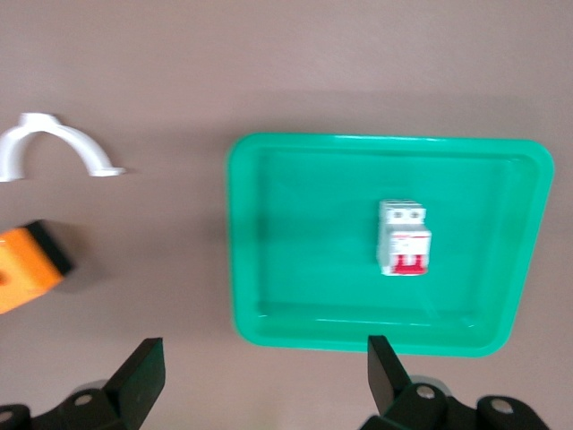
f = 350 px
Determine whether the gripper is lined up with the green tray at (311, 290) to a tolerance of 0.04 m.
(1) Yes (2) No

(2)

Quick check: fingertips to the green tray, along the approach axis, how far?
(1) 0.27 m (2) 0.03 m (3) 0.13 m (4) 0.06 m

(1)

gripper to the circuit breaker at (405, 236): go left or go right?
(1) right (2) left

(1)

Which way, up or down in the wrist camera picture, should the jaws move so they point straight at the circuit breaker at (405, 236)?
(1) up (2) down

(1)

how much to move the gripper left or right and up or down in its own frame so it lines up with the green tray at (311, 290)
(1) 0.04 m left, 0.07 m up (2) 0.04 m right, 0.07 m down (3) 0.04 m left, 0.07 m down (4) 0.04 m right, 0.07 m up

(2)

